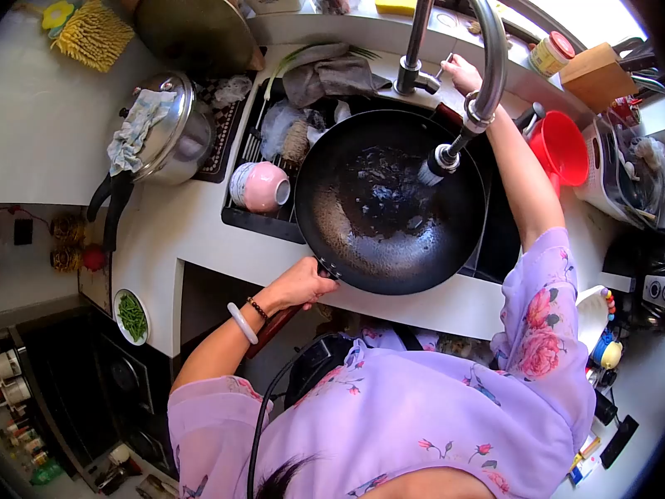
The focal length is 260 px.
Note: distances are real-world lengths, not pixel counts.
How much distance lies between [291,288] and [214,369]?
165 mm

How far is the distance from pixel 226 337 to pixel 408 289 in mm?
309

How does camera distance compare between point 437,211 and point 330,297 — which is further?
point 330,297

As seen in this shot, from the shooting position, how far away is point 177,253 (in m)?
0.597

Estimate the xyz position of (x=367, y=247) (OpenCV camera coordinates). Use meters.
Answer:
(0.070, -0.003, 0.514)

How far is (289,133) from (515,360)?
2.016 ft

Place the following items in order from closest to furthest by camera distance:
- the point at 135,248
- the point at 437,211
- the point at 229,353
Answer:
the point at 229,353, the point at 437,211, the point at 135,248

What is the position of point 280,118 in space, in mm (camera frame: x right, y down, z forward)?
(-125, -324, 566)

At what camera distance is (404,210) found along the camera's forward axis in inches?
20.34

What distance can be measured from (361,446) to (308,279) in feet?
0.847

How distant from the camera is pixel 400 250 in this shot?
0.508 metres

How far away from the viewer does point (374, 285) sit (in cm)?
44.6

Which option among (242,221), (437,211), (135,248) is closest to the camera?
(437,211)

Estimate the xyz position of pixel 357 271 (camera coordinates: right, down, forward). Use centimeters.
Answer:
(4.6, 4.0, 47.7)

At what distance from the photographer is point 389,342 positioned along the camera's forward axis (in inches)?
20.92

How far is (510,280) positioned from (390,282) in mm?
237

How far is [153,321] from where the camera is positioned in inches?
23.77

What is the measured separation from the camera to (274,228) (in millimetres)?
542

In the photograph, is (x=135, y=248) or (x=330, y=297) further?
(x=135, y=248)

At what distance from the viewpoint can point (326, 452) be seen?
0.172 meters

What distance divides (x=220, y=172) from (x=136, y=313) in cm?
50.2

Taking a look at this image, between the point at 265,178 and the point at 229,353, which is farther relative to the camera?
the point at 265,178

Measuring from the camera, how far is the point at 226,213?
555mm
